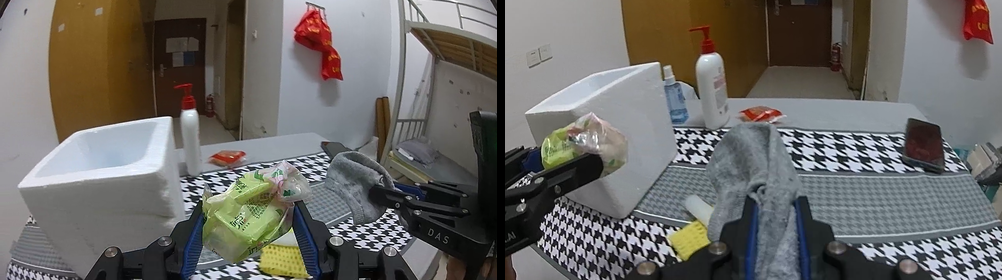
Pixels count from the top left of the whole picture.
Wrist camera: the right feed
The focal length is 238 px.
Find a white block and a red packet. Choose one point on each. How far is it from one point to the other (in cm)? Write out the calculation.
White block: at (698, 206), depth: about 25.9 cm
Red packet: at (761, 114), depth: about 44.8 cm
Difference across the image: about 14.3 cm
Depth difference = 44.8 - 25.9 = 18.9 cm
Straight-line distance = sqrt(difference across the image^2 + depth difference^2) = sqrt(14.3^2 + 18.9^2) = 23.7 cm
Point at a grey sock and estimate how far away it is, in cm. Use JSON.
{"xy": [759, 184], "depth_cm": 11.6}
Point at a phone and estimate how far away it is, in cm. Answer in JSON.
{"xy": [922, 144], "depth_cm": 35.8}
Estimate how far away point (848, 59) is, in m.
2.848
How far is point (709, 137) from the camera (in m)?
0.436
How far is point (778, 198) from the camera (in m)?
0.106
